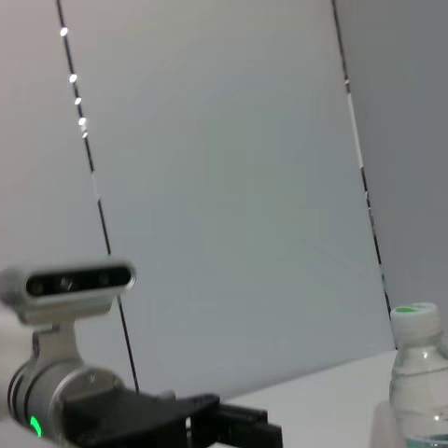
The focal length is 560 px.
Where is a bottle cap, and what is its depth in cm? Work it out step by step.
Position in the image: (415, 321)
Edges: (392, 326), (439, 316)
Size in the image = sqrt((439 - 392)**2 + (326 - 316)**2) = 48 px
Physical size ~ 3.1 cm
Depth = focal length * physical size / size in the image = 560 * 3.1 / 48 = 36.2 cm
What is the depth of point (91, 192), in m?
0.797
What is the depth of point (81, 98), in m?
0.793
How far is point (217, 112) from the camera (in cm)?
83.8
